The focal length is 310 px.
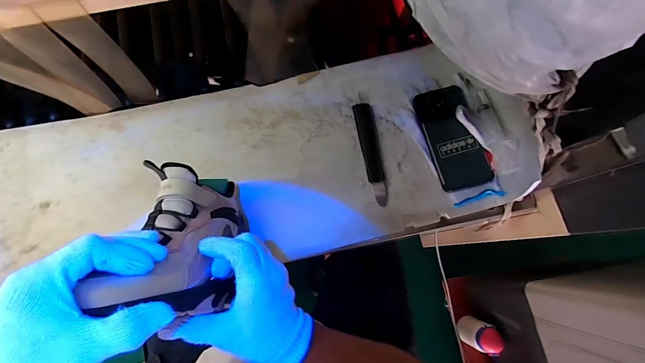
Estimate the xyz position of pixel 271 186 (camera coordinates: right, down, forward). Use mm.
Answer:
(-82, 9, 498)

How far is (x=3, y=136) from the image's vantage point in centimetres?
52.2

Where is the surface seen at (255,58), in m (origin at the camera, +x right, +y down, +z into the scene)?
(-0.103, -0.190, 0.483)

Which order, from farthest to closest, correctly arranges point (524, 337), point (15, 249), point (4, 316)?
point (524, 337)
point (15, 249)
point (4, 316)

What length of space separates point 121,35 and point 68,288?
0.553m

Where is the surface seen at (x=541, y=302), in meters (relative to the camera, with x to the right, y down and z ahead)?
(0.447, 0.247, 0.638)

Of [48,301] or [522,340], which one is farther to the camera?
[522,340]

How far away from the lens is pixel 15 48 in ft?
1.223

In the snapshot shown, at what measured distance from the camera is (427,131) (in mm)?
502

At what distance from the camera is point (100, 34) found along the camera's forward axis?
1.261ft

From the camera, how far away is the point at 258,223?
1.598ft

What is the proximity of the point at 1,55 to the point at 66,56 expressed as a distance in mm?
63

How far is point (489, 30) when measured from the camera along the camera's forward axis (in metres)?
0.242

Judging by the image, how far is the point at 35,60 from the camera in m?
0.395

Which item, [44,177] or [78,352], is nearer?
[78,352]

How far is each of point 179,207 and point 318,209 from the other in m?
0.205

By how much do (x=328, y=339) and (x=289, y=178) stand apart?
0.790 ft

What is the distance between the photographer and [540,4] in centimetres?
19.4

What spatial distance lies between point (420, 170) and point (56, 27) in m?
0.512

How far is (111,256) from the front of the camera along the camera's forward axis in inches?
10.23

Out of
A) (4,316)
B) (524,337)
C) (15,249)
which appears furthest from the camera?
(524,337)

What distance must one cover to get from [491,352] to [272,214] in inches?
30.53
